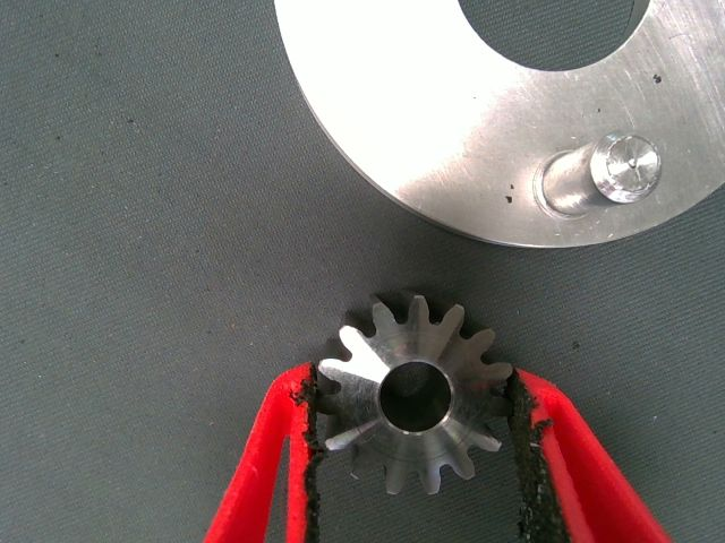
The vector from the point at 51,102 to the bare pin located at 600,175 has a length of five inches.
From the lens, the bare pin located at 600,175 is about three inches away.
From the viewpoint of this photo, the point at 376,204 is four inches away.
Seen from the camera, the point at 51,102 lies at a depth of four inches.
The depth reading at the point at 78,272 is four inches.
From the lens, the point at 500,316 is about four inches away.
